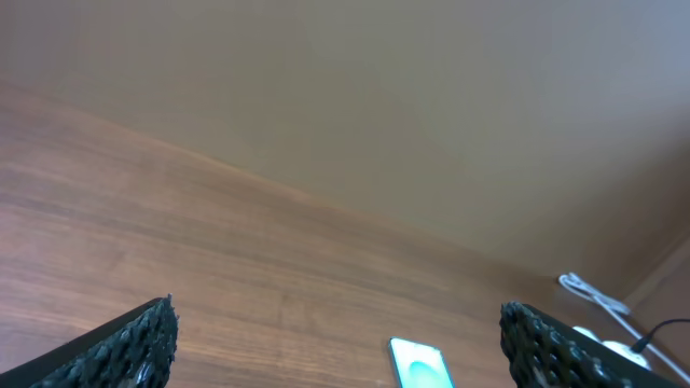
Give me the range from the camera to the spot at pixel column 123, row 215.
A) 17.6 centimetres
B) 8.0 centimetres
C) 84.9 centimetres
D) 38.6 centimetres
D
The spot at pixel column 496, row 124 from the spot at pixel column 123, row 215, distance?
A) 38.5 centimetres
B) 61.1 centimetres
B
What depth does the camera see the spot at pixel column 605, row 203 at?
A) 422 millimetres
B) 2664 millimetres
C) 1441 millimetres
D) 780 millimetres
D
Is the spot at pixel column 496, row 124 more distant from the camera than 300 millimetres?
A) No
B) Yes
B
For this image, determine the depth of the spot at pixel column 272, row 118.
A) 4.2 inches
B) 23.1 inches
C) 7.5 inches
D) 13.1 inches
B
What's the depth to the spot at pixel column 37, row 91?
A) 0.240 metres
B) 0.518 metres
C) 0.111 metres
B
